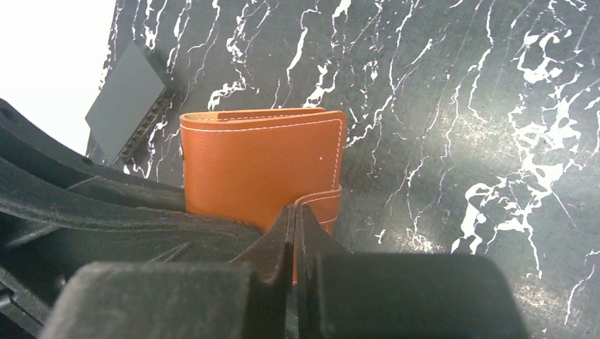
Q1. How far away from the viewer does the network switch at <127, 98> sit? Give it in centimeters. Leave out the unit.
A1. 43.7

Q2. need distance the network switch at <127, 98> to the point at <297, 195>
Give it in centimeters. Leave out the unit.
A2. 39.5

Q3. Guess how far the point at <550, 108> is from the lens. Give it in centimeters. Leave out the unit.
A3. 24.9

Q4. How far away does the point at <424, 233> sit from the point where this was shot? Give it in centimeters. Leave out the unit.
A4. 29.4

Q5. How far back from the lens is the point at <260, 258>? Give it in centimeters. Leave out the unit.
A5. 8.3

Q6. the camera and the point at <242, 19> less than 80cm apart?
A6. yes

